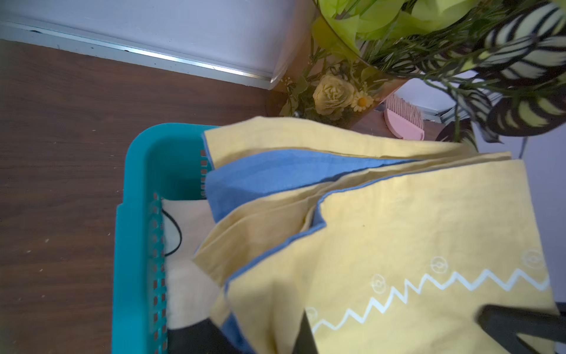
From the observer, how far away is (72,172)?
21.5 centimetres

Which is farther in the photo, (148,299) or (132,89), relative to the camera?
(132,89)

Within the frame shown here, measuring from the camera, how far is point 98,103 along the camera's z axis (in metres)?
0.248

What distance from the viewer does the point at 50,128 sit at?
22.1cm

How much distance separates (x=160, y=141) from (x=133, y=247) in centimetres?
7.6

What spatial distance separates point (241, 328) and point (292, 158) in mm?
78

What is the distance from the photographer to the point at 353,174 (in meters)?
0.133

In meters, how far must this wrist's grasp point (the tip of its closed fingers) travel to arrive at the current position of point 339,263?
0.046

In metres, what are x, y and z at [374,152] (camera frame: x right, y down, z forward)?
(0.067, -0.020, 0.143)

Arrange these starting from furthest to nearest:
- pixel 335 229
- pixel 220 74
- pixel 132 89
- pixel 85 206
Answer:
pixel 220 74
pixel 132 89
pixel 85 206
pixel 335 229

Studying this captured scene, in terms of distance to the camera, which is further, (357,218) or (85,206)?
(85,206)

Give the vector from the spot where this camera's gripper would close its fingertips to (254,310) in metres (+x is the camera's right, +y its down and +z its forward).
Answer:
(-0.011, -0.006, -0.022)

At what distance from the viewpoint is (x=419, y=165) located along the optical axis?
0.154 metres

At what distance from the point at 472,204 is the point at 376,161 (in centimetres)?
7.7

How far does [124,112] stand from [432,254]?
1.176 feet

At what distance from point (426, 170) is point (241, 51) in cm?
32.4

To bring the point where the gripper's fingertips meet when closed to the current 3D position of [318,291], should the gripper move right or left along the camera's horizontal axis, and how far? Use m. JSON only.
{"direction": "right", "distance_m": 0.021}

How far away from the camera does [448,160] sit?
0.162 metres

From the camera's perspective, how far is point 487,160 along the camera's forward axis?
158 mm

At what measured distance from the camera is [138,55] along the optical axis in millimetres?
289

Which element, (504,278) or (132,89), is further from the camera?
(132,89)

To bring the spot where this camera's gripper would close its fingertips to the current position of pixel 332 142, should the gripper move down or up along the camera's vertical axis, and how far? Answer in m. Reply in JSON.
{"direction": "up", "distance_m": 0.074}

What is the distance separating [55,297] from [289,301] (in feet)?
0.803

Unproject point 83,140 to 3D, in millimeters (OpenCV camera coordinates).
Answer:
(-231, -45, 229)

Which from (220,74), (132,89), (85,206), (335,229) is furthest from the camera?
(220,74)

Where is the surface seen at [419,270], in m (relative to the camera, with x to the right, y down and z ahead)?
(0.098, 0.058, 0.141)

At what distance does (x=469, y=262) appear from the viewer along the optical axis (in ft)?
0.452
